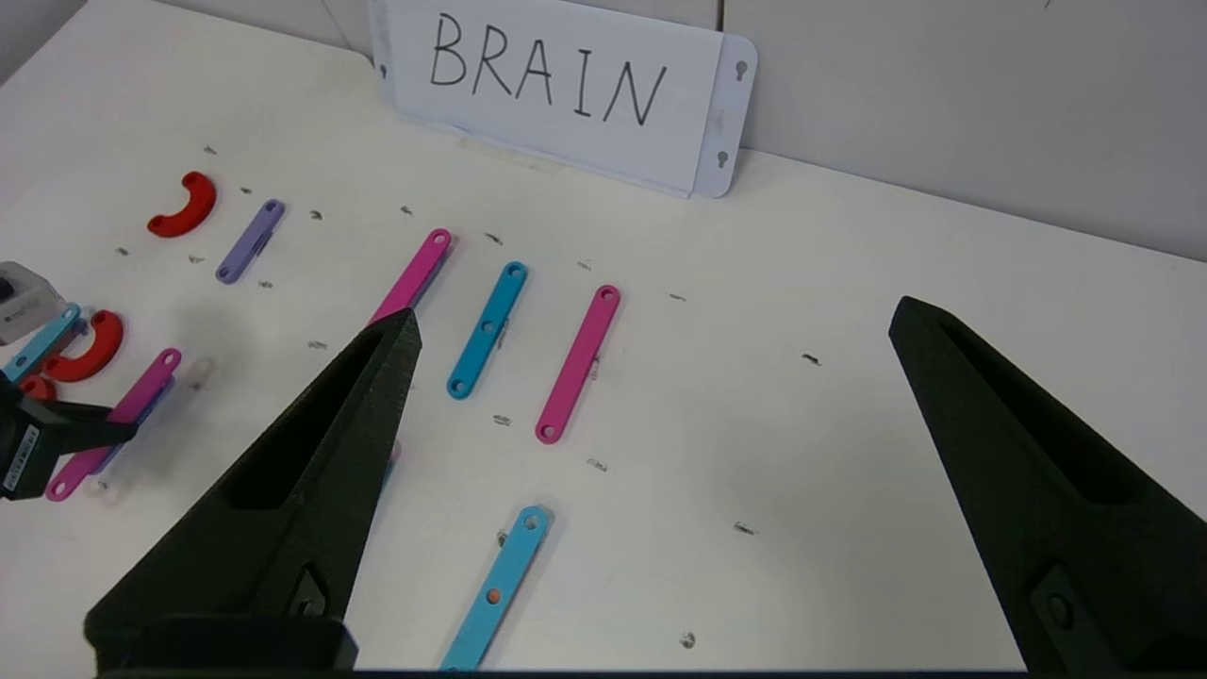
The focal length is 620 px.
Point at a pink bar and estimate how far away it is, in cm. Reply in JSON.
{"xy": [592, 331], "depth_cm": 45.4}
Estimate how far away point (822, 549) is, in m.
0.379
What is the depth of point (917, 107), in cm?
41.9
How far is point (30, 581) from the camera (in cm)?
43.2
